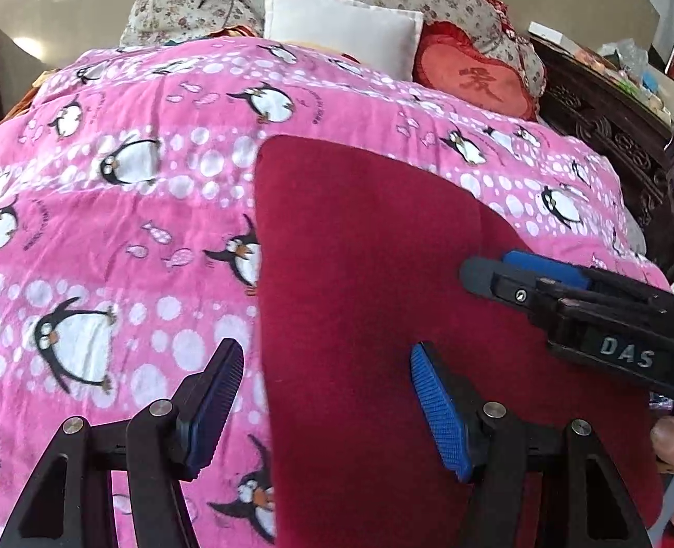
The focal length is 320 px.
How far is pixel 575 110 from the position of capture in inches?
33.47

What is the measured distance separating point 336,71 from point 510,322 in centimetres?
35.2

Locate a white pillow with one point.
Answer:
(340,28)

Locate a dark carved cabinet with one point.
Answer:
[611,122]

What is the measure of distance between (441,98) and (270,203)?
37.1 centimetres

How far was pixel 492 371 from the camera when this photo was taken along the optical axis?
0.447ft

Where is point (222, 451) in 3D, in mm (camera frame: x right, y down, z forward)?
(-51, 80, 122)

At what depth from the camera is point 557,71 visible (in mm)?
871

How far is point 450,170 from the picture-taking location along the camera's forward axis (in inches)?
10.16

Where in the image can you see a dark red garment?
[372,294]

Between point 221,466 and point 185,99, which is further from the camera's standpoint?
point 185,99

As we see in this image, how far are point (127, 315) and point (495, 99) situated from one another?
0.900m

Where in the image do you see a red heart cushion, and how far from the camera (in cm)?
[476,81], 68.8 cm

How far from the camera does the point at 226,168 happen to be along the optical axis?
0.210 metres

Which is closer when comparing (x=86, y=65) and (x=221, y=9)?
(x=86, y=65)

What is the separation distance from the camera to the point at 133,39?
0.569 meters

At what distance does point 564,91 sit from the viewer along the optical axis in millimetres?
879

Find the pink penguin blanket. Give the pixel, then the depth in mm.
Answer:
[111, 241], 159 mm

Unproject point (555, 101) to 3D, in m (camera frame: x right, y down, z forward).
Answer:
(0.892, -0.690, 0.932)

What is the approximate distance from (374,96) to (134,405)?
306mm

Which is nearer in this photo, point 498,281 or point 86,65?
point 498,281

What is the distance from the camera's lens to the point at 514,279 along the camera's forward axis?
128 millimetres
